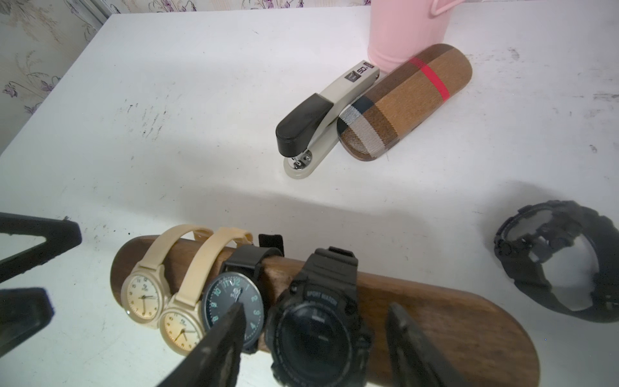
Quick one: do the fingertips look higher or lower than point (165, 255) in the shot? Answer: lower
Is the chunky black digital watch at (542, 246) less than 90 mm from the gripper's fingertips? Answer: no
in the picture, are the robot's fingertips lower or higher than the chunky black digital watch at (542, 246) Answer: lower
